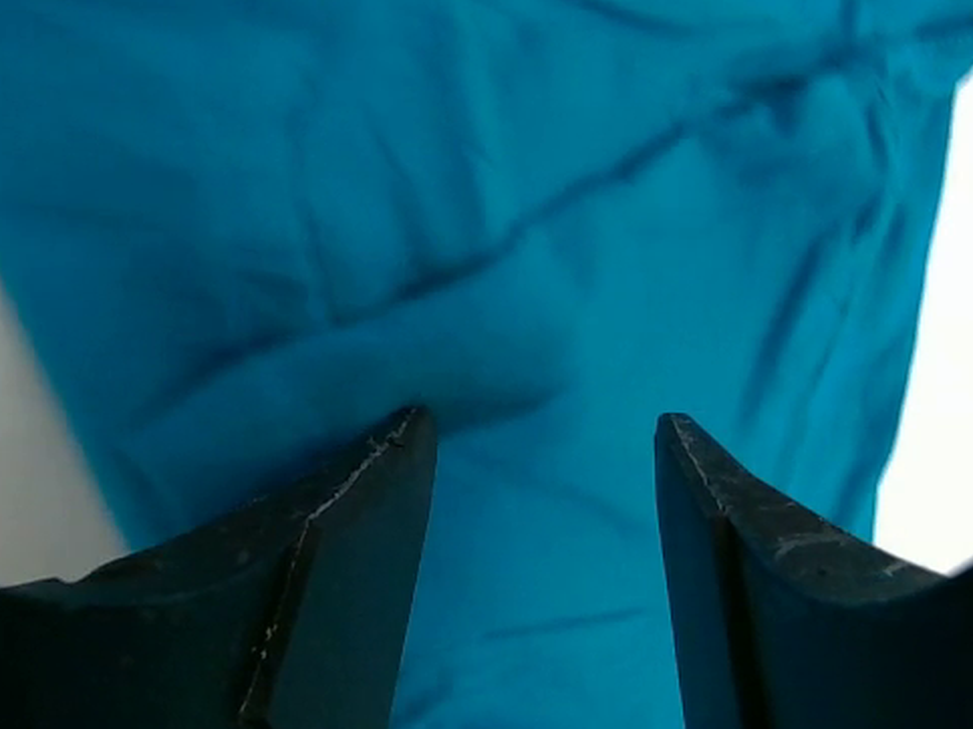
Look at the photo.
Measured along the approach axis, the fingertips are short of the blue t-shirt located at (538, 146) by 2.0 in.
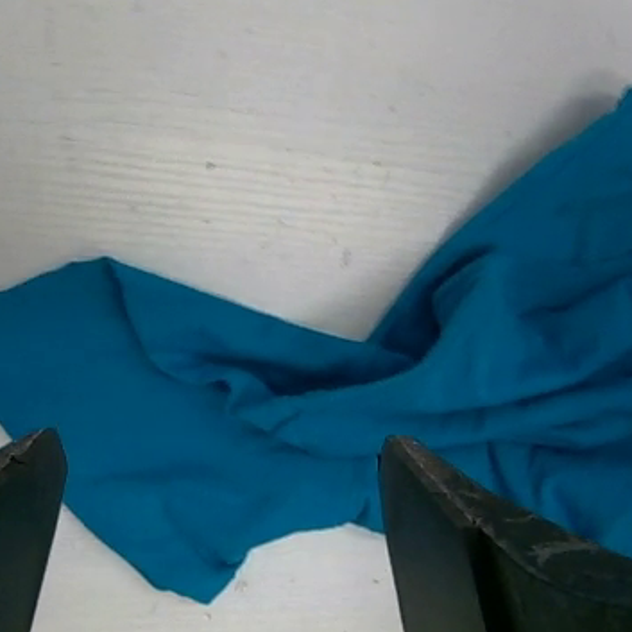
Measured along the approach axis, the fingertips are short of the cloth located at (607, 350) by 4.7 in.
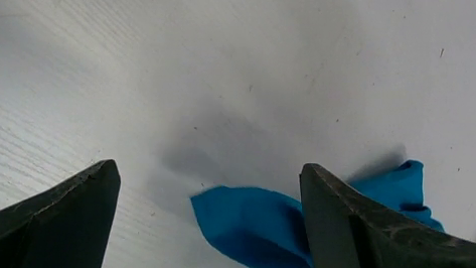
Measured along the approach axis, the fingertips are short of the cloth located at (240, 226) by 2.3 in.
